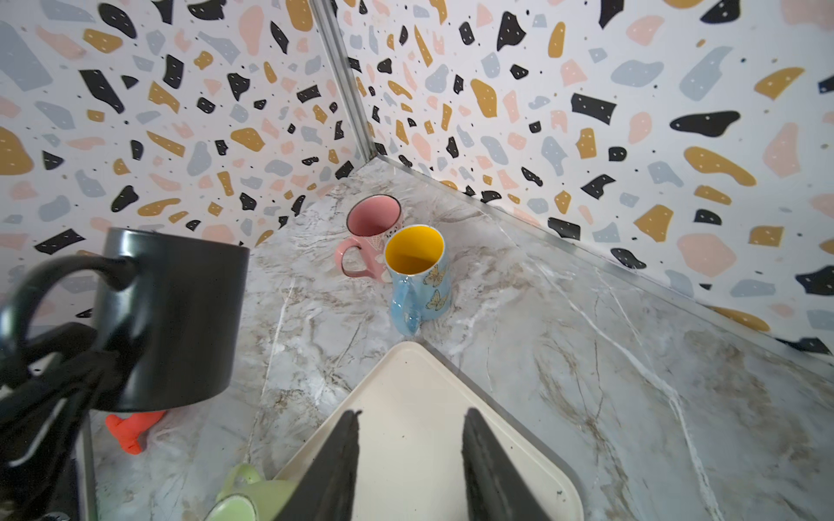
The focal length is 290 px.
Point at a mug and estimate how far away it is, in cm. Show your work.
Pixel: (415, 248)
Edges: (413, 225), (423, 320)
Size in the image = sqrt((423 - 413)^2 + (320 - 225)^2) = 96 px
True size: about 13.3 cm
Distance = focal length * true size / size in the image = 290 * 13.3 / 96 = 40.2 cm
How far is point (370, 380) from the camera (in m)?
0.41
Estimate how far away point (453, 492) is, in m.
0.32
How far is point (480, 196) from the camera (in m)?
0.61
